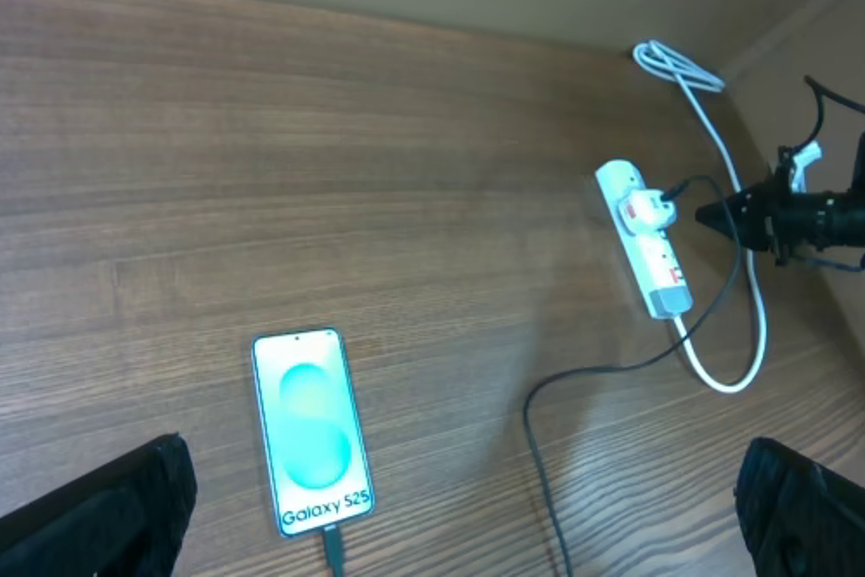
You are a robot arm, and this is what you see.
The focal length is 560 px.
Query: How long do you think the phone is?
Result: 14.4 cm.
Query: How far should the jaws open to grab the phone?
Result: 6.9 cm.
